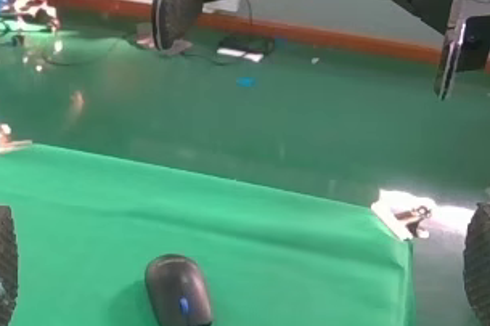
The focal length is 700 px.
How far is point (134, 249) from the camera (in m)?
0.798
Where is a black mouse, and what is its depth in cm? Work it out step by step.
Pixel: (177, 291)
Endpoints: (152, 305), (208, 286)
Size in the image = √((208 - 152)² + (305 - 286)²) = 59 px
Actual size ≈ 6.0 cm
Depth = focal length · actual size / size in the image = 700 · 6.0 / 59 = 71.2 cm
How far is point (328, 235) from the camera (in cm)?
82.9
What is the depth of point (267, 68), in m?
3.017
